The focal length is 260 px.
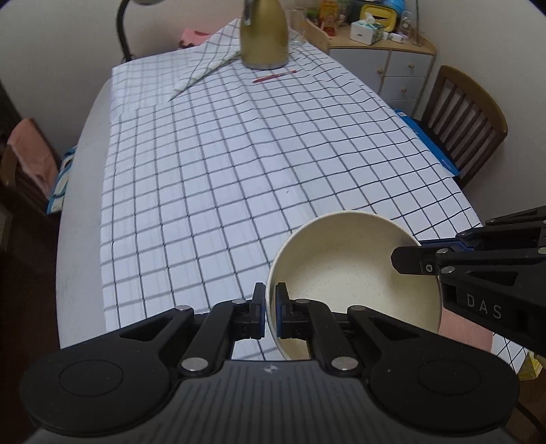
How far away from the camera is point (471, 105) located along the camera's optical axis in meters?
0.710

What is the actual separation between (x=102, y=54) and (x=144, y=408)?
111.5cm

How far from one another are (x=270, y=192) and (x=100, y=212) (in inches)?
12.42

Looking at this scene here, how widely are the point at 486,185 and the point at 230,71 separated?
1099 mm

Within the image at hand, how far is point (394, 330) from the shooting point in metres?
0.077

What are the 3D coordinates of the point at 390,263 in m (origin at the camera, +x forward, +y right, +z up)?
(0.175, 0.090, -0.026)

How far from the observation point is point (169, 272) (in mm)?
341

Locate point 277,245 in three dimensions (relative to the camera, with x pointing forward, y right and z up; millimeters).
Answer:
(359, 10, -23)

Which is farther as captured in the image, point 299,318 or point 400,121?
point 400,121

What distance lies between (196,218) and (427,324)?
338mm

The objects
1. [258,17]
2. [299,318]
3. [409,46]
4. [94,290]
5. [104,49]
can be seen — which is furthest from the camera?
[409,46]

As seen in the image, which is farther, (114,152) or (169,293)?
(114,152)

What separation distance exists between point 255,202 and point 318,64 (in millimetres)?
501

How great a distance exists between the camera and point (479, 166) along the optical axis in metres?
0.714

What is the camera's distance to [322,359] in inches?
2.41

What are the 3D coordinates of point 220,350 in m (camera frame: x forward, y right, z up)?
(0.068, -0.015, -0.036)

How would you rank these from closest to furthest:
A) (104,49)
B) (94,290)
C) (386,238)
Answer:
(386,238) < (94,290) < (104,49)

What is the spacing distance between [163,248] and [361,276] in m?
0.290

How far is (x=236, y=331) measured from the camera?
0.097m

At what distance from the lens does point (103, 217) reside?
388mm

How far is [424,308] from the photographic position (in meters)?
0.151

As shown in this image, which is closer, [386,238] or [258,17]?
[386,238]

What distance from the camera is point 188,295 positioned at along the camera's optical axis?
32.5 centimetres
